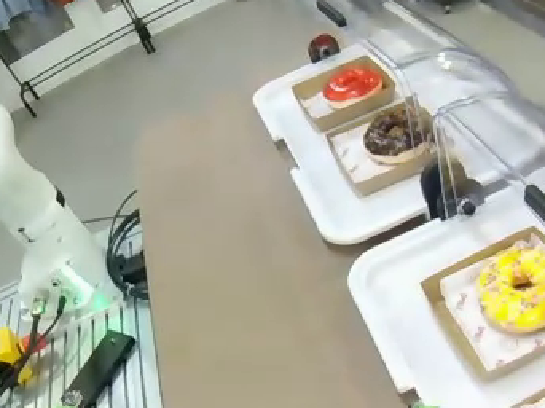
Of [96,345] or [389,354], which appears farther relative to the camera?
[96,345]

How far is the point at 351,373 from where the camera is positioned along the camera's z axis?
562mm

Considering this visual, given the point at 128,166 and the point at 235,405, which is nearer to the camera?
the point at 235,405

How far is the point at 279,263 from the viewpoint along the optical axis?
0.716 metres

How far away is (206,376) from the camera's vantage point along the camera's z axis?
0.622m

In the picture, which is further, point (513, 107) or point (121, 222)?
point (121, 222)

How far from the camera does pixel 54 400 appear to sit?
0.869 metres

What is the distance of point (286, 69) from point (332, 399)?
264.0 cm

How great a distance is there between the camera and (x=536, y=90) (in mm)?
2232

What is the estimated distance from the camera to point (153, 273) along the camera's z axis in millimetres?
792

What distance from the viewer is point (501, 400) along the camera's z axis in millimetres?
471

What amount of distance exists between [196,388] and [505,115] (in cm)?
42.6

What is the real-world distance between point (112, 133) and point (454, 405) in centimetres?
303.8

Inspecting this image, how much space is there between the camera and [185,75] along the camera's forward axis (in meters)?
3.478

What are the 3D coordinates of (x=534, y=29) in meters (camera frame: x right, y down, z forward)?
(1.294, -0.870, 2.572)

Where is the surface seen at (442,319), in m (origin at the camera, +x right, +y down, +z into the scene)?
(0.172, 0.113, 0.559)

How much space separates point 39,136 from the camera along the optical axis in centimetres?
372.1

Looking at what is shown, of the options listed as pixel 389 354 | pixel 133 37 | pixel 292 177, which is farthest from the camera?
pixel 133 37

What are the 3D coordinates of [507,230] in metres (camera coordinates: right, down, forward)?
(0.263, 0.025, 0.611)

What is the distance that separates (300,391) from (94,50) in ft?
13.663

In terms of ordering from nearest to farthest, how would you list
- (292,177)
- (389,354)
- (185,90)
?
(389,354) < (292,177) < (185,90)

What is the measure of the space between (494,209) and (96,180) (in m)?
2.556

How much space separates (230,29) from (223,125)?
2.943 metres
